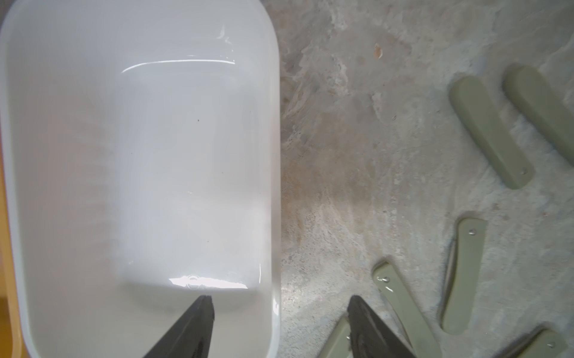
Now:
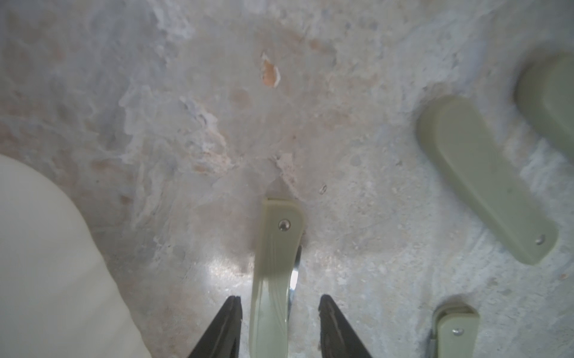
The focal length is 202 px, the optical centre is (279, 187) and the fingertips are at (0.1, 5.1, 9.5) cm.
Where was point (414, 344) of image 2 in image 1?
[440, 247]
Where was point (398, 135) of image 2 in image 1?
[439, 96]
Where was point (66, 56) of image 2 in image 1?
[286, 26]
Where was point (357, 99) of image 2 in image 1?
[419, 72]
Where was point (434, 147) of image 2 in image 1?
[459, 104]
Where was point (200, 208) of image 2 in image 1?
[324, 114]
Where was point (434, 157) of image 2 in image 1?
[459, 111]
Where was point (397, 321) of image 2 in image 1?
[429, 223]
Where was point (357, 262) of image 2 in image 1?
[407, 170]
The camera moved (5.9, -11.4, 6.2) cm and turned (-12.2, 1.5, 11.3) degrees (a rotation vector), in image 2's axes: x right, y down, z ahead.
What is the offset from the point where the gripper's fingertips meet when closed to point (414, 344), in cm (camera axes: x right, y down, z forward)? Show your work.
Match in image 1: (440, 247)
Lens distortion: small
Corrected for the turn = (440, 247) rotated by (12.2, -1.5, -11.3) degrees = (432, 172)
Shift in y = 172 - 344 = -172 px
Pixels from centre = 172 - 187 = -15 px
Depth = (focal length * move down - pixels from centre * move ahead) / shift = (202 * (-11.4) - (-15) * 6.2) / (-172) = (-2302.8 - (-93)) / (-172) = -2209.8 / (-172) = 12.8 cm
Right of the camera: about 8.7 cm
Down from the camera: about 9.3 cm
From the fingertips = (right, down, depth) - fingertips = (8.7, 9.3, 12.8) - (0.1, 5.1, 9.5) = (8.6, 4.2, 3.3) cm
Between the fingers? no
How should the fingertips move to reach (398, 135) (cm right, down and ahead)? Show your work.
Match in image 1: (439, 96)
Lens distortion: small
Corrected for the turn = (439, 96) rotated by (12.2, -1.5, -11.3) degrees = (426, 6)
Shift in y = 6 - 135 = -129 px
Pixels from centre = 6 - 187 = -181 px
Depth = (focal length * move down - pixels from centre * move ahead) / shift = (202 * (-11.4) - (-181) * 6.2) / (-129) = (-2302.8 - (-1122.2)) / (-129) = -1180.6 / (-129) = 9.2 cm
Right of the camera: about 5.5 cm
Down from the camera: about -2.2 cm
From the fingertips = (right, down, depth) - fingertips = (5.5, -2.2, 9.2) - (0.1, 5.1, 9.5) = (5.4, -7.3, -0.3) cm
Between the fingers? no
